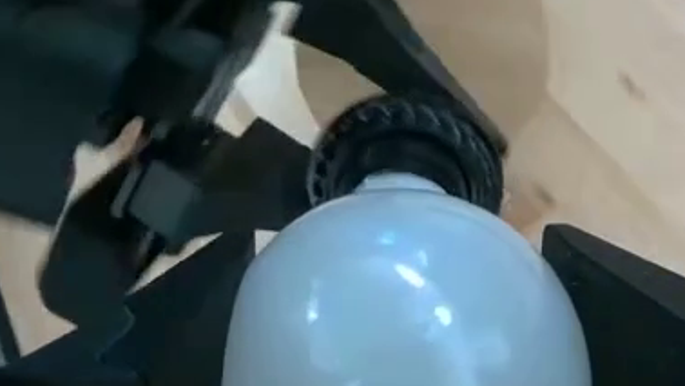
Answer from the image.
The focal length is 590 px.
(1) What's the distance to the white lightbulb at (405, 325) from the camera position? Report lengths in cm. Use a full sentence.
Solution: In this image, the depth of the white lightbulb at (405, 325) is roughly 8.0 centimeters.
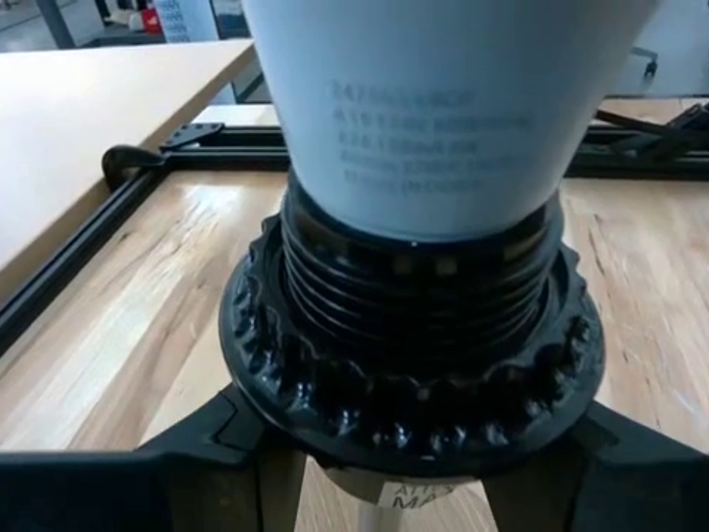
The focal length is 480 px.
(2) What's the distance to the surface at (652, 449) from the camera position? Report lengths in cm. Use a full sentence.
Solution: In this image, the depth of the surface at (652, 449) is roughly 5.9 centimeters.
